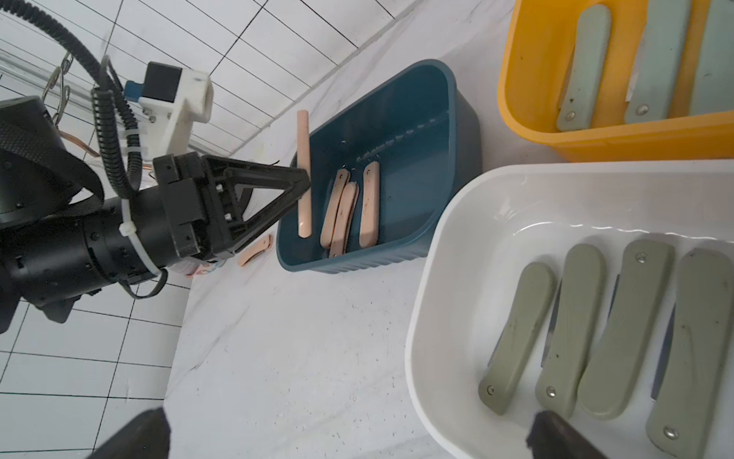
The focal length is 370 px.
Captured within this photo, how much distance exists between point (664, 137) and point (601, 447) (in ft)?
0.520

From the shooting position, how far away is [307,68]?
2.092 ft

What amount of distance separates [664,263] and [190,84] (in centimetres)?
33.5

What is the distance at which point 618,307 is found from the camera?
22.3 centimetres

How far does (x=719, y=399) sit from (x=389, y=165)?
0.311 meters

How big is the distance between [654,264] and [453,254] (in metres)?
0.113

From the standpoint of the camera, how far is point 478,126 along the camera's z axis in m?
0.332

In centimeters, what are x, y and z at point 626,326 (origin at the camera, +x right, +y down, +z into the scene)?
(14.6, 5.1, 21.8)

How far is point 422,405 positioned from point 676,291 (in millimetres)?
152

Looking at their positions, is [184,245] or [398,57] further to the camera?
[398,57]

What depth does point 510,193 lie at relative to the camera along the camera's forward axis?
25.5 centimetres

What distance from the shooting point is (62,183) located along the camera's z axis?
22.4 cm

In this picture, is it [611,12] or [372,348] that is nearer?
[611,12]

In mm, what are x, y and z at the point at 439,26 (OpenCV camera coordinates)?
(84, -225, 435)

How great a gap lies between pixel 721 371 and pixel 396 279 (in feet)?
0.761

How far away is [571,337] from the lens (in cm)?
23.5

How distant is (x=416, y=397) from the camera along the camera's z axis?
0.781 feet

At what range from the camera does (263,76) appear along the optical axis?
26.17 inches

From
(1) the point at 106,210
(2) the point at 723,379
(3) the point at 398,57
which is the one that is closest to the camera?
(2) the point at 723,379

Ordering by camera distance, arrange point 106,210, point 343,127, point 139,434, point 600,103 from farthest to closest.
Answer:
point 343,127
point 600,103
point 106,210
point 139,434

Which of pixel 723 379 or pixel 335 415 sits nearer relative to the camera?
pixel 723 379

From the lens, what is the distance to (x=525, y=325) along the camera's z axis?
0.255m

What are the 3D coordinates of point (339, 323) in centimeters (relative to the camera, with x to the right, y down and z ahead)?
(-3.3, 9.8, 41.2)
